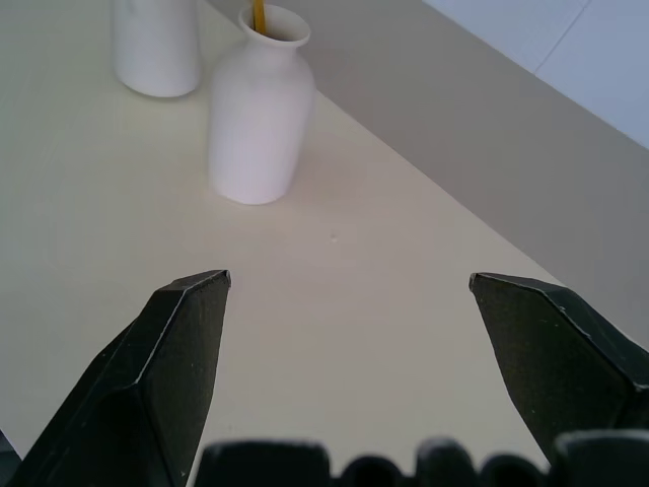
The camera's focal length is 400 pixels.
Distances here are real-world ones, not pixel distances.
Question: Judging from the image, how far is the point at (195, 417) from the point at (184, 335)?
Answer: 0.7 inches.

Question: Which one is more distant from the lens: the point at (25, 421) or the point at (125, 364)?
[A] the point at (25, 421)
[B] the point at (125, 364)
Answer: A

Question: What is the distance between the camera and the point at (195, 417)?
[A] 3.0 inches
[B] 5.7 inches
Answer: A

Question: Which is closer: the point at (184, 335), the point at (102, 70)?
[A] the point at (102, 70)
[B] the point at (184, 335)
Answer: B

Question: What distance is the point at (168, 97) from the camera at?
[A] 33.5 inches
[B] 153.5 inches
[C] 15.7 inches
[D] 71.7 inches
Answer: C

